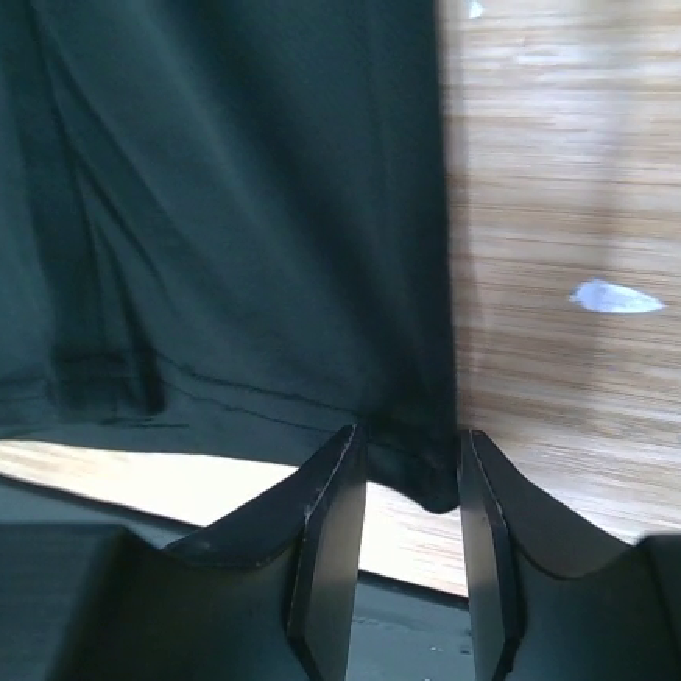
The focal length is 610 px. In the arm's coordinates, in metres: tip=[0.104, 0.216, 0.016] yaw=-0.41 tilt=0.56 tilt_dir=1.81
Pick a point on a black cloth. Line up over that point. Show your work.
Black cloth: at (186, 201)
Going straight down, the gripper lands at: (418, 436)
Offset right in the picture ≈ -0.062 m
Offset up in the picture ≈ 0.054 m
Picture right, in the arm's axes = (cos(yaw), sin(yaw)) = (cos(-0.41), sin(-0.41)) = (0.917, -0.399)
Picture up, in the arm's axes = (-sin(yaw), cos(yaw)) = (0.399, 0.917)
Move = offset right × picture right + offset up × picture up = -0.062 × (0.917, -0.399) + 0.054 × (0.399, 0.917) = (-0.035, 0.074) m
Goal = tip + move = (0.104, 0.216) + (-0.035, 0.074) = (0.069, 0.290) m
Length of the move = √((-0.035)² + 0.074²) = 0.082 m
Already lined up (within 0.02 m)? 0.082 ≥ 0.02, so no
